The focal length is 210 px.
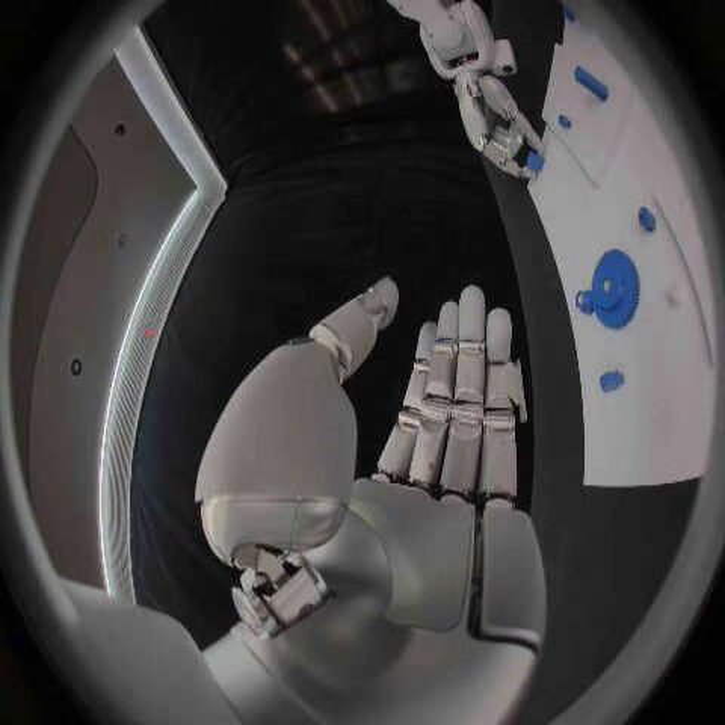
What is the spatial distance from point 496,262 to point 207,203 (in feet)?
5.281

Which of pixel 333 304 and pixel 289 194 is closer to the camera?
pixel 333 304

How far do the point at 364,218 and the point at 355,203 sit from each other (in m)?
0.098

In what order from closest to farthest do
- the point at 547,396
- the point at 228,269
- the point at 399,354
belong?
the point at 547,396 → the point at 399,354 → the point at 228,269

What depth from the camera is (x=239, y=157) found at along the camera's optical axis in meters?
0.991

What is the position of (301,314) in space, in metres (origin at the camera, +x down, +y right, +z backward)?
(-0.128, -0.211, -0.653)

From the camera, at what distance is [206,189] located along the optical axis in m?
0.913

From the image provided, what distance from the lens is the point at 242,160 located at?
3.348 feet

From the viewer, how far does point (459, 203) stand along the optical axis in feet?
2.222

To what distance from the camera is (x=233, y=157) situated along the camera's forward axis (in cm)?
96.5

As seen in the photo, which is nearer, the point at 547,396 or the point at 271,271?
the point at 547,396

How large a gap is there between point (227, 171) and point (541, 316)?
1.753 meters

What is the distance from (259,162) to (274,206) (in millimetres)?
540

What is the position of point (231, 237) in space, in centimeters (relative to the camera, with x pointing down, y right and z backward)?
(-52.5, -69.7, -87.4)

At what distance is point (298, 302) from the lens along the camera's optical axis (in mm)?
669

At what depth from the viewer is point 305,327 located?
63.8cm

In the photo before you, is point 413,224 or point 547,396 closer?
point 547,396

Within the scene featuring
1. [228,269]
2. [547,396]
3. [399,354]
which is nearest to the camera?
[547,396]

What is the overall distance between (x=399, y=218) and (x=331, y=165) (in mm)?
540

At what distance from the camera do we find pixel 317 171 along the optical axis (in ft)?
2.947

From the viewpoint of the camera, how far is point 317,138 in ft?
3.211

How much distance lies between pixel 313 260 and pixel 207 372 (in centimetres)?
52.9

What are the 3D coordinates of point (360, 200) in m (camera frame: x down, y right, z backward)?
(-0.548, -0.024, -0.768)
